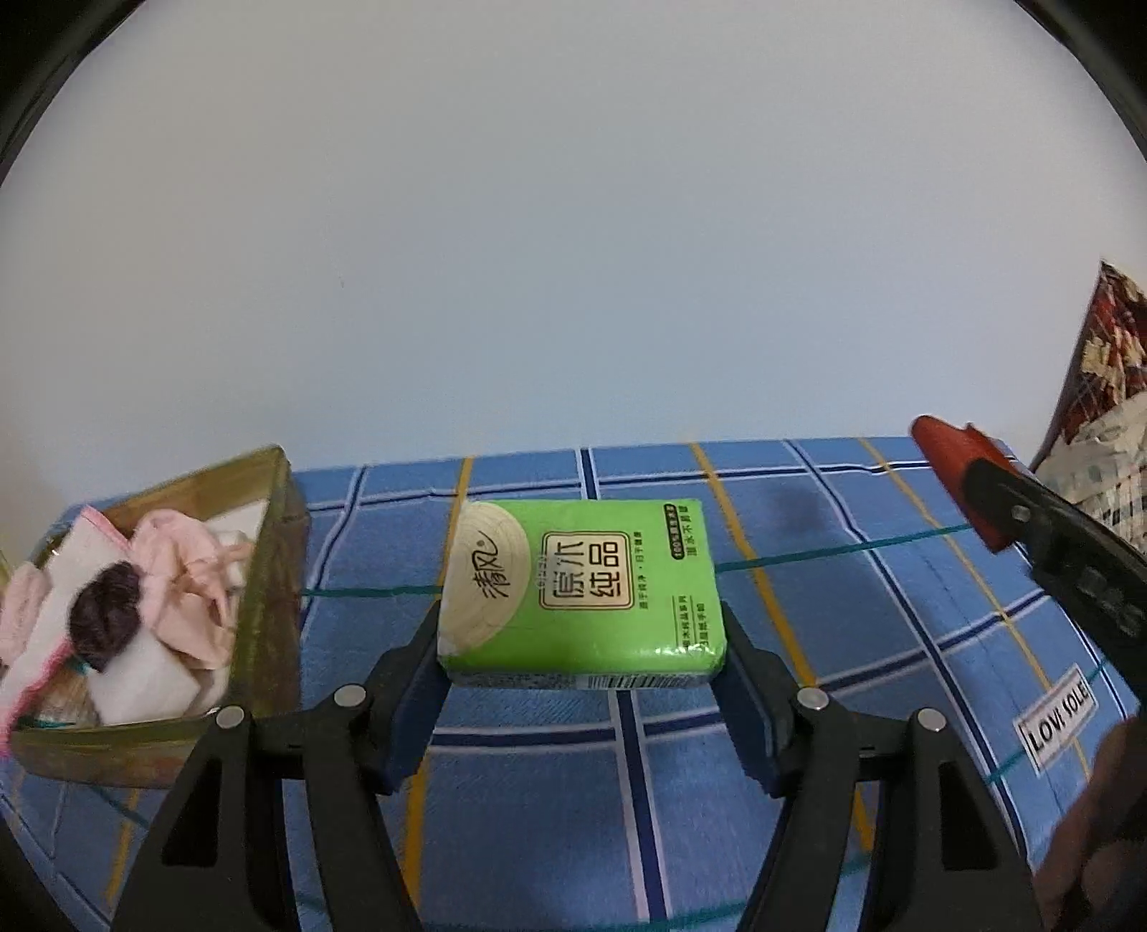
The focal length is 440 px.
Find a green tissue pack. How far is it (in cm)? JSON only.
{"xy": [581, 588], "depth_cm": 9.4}
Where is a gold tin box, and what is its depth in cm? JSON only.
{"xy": [277, 545], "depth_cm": 16.2}
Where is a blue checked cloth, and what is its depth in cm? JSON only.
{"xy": [861, 596], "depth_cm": 17.6}
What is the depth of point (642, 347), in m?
0.261
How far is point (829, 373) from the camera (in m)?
0.276
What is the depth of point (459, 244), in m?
0.215
